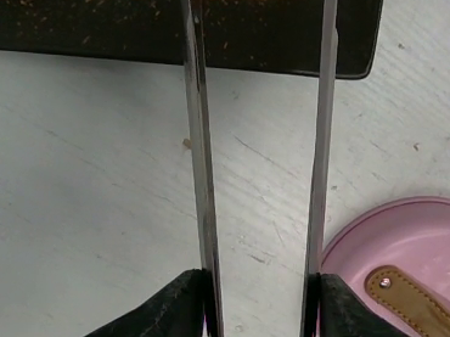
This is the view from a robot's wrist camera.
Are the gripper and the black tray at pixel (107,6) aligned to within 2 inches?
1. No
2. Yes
1
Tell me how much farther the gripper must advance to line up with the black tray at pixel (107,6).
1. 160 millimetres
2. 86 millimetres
2
